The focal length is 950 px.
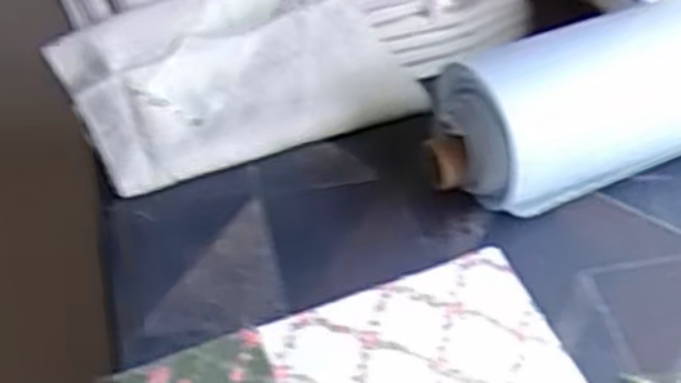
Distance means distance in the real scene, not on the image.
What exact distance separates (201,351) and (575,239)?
0.323 metres

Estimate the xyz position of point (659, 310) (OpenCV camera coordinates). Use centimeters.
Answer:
(25.2, 9.2, 77.4)

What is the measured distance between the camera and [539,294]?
0.781 meters

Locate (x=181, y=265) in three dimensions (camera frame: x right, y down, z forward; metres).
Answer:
(-0.130, 0.059, 0.776)

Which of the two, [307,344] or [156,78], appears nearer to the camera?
[307,344]

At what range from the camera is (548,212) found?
81.3cm

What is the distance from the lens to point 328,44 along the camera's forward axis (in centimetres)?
91.7

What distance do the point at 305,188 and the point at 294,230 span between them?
0.147 feet

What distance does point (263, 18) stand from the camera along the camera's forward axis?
90.9cm

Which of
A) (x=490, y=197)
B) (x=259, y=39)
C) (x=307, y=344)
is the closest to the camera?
(x=307, y=344)

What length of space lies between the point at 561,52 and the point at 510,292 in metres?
0.228

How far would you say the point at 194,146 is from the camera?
83.6 cm

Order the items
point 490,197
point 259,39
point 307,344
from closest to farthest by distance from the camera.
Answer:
point 307,344 → point 490,197 → point 259,39

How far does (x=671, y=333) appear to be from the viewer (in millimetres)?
760

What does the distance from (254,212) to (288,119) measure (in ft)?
0.334

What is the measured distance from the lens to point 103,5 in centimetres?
90.9

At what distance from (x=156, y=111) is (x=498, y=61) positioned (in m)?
0.307

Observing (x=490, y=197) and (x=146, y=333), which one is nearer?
(x=146, y=333)

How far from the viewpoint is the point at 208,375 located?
0.711m

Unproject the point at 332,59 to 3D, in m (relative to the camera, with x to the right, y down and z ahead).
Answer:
(-0.009, -0.128, 0.913)

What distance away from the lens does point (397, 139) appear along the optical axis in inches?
34.34

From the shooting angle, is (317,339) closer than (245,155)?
Yes

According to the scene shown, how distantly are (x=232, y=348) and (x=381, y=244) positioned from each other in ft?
0.513
